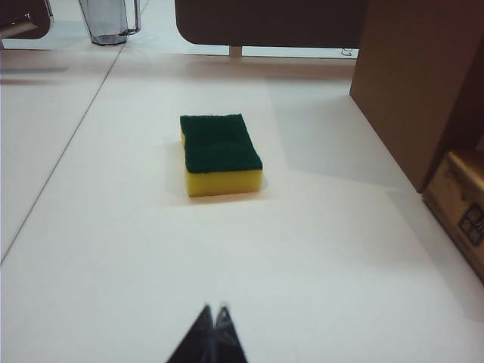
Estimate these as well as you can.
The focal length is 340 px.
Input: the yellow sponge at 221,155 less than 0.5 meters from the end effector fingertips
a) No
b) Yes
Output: b
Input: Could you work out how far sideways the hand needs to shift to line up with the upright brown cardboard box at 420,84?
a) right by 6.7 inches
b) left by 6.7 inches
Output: a
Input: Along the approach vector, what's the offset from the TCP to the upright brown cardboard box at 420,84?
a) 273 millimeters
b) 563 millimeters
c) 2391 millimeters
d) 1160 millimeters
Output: a
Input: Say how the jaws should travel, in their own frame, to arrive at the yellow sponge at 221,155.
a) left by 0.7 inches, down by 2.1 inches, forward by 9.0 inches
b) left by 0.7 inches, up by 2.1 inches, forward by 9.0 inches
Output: a
